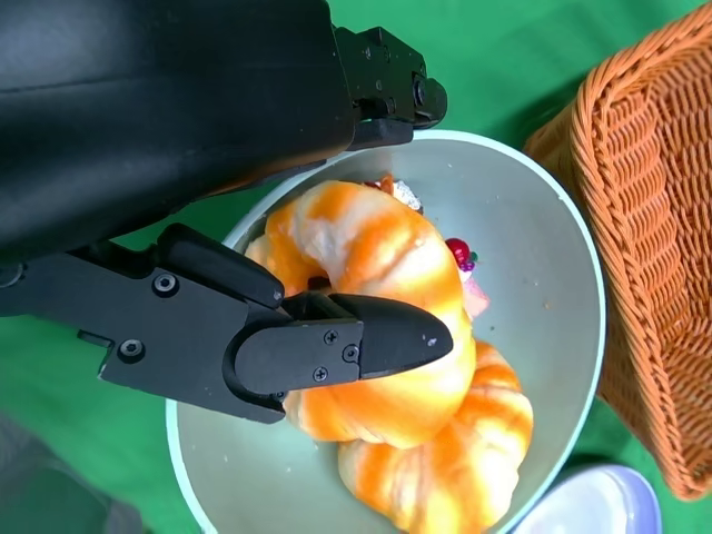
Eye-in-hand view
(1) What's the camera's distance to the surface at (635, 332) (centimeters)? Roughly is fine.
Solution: 24 cm
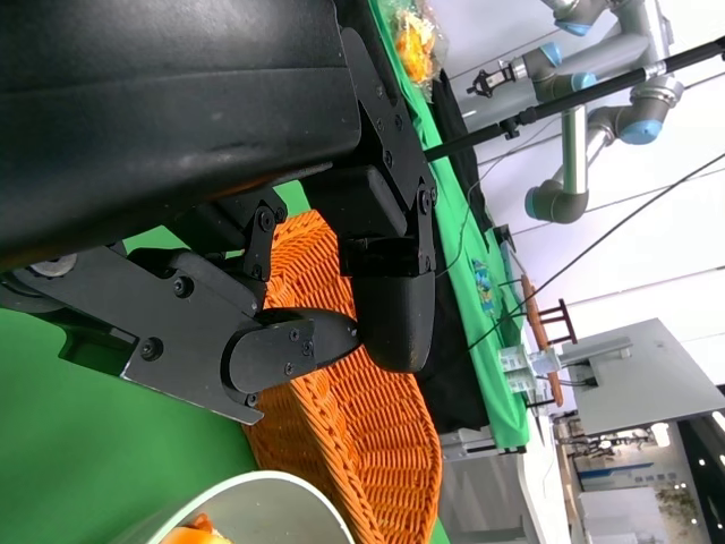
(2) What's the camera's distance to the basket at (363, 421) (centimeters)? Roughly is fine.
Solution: 47 cm
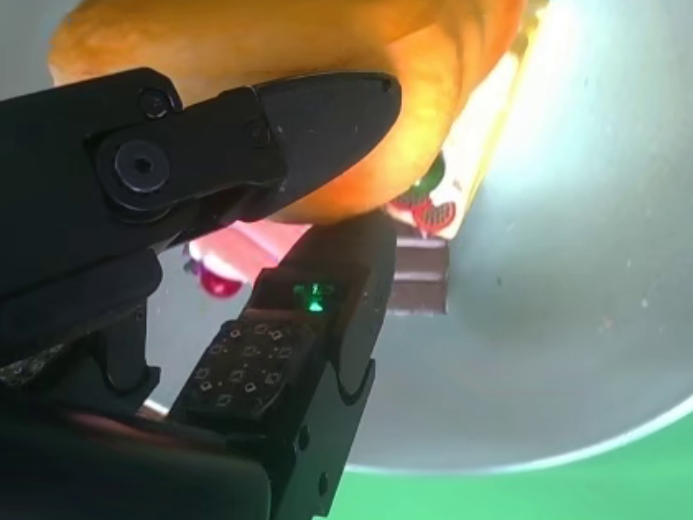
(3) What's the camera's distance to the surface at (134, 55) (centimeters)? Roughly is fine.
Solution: 11 cm
